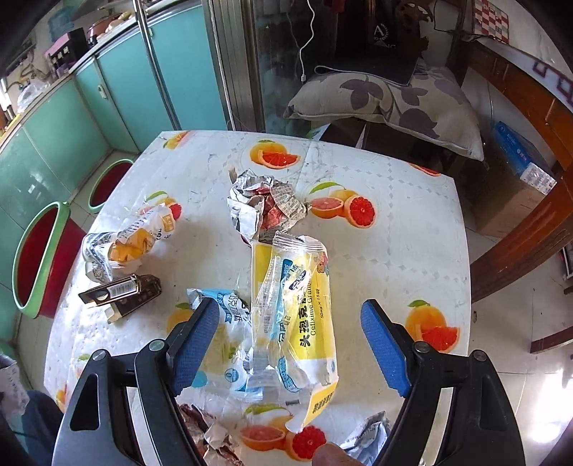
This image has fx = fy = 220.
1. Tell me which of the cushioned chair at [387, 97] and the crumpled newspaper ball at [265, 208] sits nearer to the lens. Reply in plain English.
Depth-wise, of the cushioned chair at [387, 97] and the crumpled newspaper ball at [265, 208], the nearer is the crumpled newspaper ball.
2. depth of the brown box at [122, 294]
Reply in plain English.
The camera sees the brown box at [122, 294] at a depth of 16.4 centimetres.
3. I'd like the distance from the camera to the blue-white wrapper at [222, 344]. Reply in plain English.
Relative to the camera, the blue-white wrapper at [222, 344] sits at a depth of 17.5 centimetres.
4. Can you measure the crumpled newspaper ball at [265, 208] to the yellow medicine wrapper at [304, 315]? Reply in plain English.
A straight line from the crumpled newspaper ball at [265, 208] to the yellow medicine wrapper at [304, 315] would be 9.3 centimetres long.
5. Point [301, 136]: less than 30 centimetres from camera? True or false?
false
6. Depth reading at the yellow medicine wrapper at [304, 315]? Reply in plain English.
The yellow medicine wrapper at [304, 315] sits 15.6 centimetres from the camera.
